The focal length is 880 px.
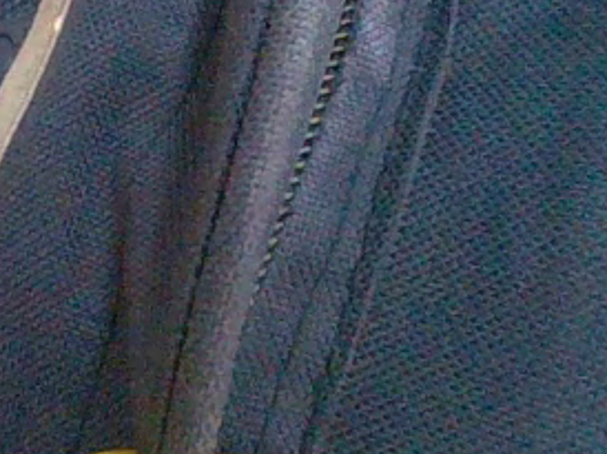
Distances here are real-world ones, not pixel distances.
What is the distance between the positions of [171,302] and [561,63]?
0.06m

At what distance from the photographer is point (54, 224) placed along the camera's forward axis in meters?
0.11

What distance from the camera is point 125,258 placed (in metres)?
0.10

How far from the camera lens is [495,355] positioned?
10.0cm

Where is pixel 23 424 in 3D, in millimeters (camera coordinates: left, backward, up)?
(35, -106, -25)

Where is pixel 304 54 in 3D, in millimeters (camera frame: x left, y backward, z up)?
(0, -85, 17)

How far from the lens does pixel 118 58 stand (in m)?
0.11

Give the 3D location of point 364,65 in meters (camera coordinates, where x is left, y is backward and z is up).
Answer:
(-0.006, -0.098, 0.018)

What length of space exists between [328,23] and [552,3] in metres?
0.04

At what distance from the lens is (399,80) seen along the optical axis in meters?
0.11

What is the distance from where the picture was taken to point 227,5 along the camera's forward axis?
0.10 m

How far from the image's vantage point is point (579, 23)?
0.11 meters

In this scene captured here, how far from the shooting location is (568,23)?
110 millimetres

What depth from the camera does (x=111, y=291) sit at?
10.2 centimetres

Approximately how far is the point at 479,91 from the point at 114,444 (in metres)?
0.06

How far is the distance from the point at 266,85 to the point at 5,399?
54 mm

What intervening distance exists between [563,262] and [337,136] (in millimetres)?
28
